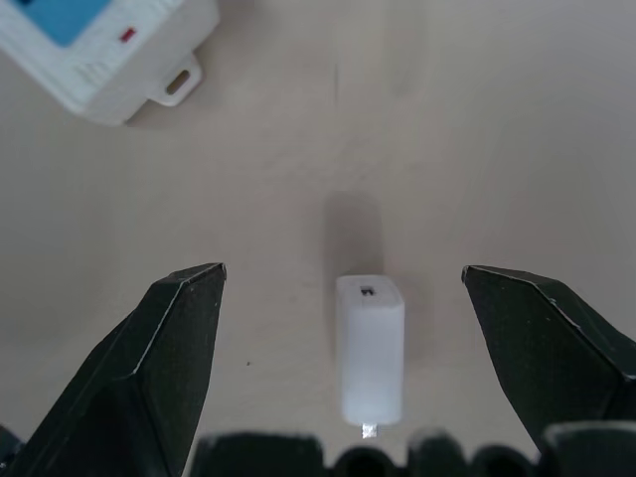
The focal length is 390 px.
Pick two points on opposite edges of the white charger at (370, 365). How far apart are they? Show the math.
True size ≈ 6.6 cm
Endpoints: (370, 274), (370, 435)
Size in the image = 435 - 274 = 161 px
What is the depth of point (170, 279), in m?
0.079
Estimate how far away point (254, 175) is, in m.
0.152
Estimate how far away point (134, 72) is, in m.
0.123
